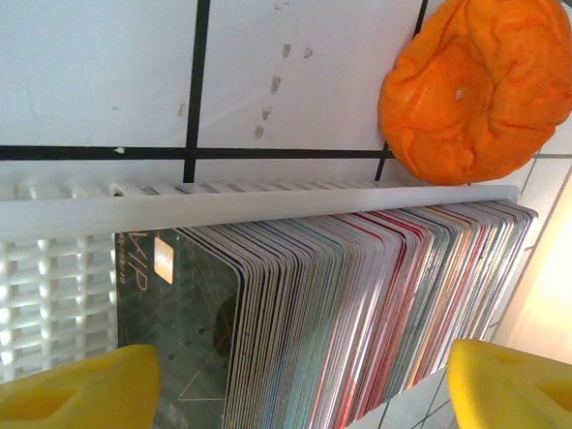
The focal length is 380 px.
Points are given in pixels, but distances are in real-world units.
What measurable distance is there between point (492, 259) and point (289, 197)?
0.119m

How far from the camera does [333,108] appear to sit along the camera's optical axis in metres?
0.154

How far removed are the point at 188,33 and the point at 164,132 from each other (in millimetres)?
29

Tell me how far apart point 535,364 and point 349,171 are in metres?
0.115

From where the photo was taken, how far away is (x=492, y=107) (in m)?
0.130

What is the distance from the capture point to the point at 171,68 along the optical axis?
0.111 m

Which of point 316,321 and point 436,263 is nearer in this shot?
point 316,321

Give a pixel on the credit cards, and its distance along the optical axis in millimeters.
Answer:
[370,303], 119 millimeters

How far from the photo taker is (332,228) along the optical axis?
0.111 meters

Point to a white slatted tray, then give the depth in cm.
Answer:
(41, 274), 11.1 cm

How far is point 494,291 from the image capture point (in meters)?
0.193

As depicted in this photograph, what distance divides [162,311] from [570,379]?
9.4cm

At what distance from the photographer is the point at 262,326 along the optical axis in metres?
0.090

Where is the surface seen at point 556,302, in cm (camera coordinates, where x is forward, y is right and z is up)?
(42.0, 30.5, -9.9)

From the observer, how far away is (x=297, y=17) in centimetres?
12.9

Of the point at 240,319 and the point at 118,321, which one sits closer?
the point at 240,319

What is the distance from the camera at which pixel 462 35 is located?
0.135m

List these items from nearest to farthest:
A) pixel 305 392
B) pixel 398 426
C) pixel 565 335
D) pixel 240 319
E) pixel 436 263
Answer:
pixel 240 319, pixel 305 392, pixel 436 263, pixel 398 426, pixel 565 335

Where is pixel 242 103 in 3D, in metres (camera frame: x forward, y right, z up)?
(0.129, -0.015, 0.037)
